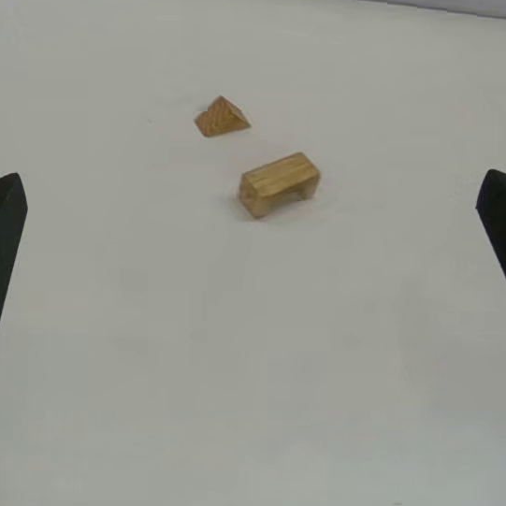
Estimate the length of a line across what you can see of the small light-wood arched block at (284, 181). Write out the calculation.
Actual size ≈ 6.9 cm
Edges: (240, 201), (317, 168)
Apparent size = √((317 - 240)² + (201 - 168)²) = 84 px
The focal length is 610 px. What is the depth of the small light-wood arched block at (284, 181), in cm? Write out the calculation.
Depth = focal length · actual size / apparent size = 610 · 6.9 / 84 = 50.1 cm
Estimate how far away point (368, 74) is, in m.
0.63
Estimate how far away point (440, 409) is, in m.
0.41
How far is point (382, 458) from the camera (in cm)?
38.5
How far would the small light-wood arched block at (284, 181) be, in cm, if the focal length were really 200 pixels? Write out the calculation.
Depth = focal length · actual size / apparent size = 200 · 6.9 / 84 = 16.4 cm
